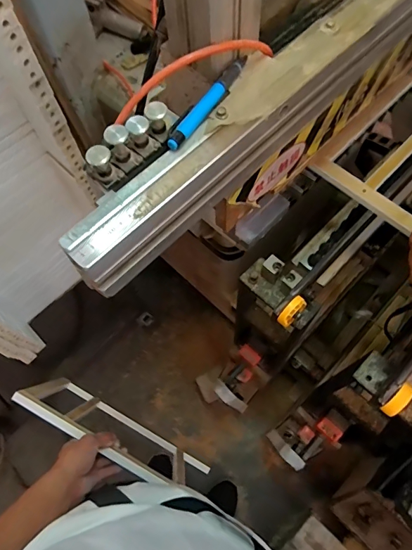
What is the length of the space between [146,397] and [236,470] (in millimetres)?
418

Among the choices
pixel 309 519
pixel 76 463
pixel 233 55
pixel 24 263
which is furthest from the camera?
pixel 309 519

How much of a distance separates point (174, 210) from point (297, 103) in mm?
172

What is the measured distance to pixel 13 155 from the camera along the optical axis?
0.575 metres

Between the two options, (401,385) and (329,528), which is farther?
(329,528)

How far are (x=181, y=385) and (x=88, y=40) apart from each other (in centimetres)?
116.1

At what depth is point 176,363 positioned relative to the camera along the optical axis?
1.572 m

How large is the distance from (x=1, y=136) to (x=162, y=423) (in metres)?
1.228

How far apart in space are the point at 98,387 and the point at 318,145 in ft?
4.343

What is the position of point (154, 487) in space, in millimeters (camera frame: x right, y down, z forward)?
(-65, 266, 494)

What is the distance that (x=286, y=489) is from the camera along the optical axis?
133.5cm

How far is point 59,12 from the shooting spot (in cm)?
74.2

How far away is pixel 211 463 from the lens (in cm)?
142.0

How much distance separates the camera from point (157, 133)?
33.9 centimetres

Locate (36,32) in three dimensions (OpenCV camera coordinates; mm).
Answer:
(-322, -460, 746)

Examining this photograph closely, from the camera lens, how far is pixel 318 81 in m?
0.400

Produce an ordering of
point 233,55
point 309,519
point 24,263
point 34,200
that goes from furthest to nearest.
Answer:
1. point 309,519
2. point 24,263
3. point 34,200
4. point 233,55

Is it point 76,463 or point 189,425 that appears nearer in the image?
point 76,463

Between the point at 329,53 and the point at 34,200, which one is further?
the point at 34,200

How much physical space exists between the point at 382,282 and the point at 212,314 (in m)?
0.720

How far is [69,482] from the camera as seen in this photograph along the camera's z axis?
562 millimetres

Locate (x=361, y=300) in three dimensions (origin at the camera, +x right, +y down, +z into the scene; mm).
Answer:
(657, 109, 1668)

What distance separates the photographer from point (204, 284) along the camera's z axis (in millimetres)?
1521
